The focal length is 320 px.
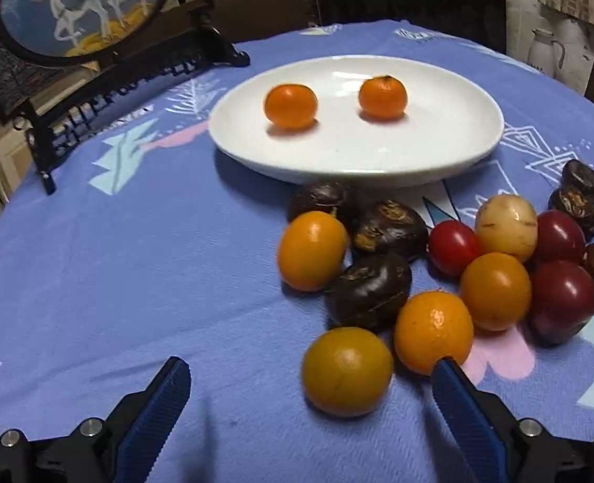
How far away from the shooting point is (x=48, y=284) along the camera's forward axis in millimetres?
211

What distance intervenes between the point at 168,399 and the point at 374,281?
0.301 feet

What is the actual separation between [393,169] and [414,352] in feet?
0.329

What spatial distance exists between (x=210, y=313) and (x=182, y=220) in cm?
9.0

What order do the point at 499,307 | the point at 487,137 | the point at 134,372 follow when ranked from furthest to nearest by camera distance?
1. the point at 487,137
2. the point at 134,372
3. the point at 499,307

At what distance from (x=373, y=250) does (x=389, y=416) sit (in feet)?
0.264

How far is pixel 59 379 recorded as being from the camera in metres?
0.150

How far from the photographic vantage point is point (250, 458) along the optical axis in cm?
11.3

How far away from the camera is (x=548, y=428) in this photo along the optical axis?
92 mm

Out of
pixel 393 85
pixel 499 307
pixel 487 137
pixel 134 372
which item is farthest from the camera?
pixel 393 85

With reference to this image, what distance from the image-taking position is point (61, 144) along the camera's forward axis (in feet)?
1.253

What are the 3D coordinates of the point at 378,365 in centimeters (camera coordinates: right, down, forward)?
(2.9, 4.5, 10.9)

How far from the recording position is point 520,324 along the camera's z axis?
13.2 cm

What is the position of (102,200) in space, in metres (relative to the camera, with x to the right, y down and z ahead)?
(-0.194, -0.045, 0.279)

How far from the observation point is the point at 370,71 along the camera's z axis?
335mm

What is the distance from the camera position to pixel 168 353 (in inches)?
6.12

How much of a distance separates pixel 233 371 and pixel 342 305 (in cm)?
6.3

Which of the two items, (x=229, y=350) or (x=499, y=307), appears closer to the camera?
(x=499, y=307)

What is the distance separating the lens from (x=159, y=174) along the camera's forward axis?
28.3cm

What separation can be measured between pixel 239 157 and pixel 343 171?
0.235ft

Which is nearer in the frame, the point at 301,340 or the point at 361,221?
the point at 301,340

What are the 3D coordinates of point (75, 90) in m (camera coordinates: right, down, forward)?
(-0.331, -0.236, 0.362)

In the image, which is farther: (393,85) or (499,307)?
(393,85)
